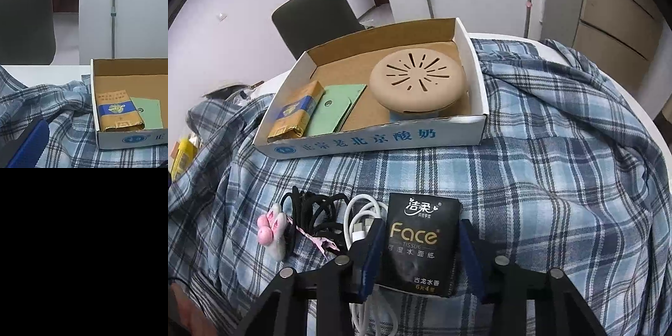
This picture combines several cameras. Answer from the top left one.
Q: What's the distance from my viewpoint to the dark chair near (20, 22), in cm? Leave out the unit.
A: 93.3
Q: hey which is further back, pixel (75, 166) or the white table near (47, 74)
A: white table near (47, 74)
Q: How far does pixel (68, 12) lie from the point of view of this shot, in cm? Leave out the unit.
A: 386.0
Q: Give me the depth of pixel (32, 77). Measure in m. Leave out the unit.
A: 0.426
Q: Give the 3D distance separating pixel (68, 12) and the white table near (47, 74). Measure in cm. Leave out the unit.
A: 372.7
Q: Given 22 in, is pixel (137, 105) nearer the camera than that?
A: Yes
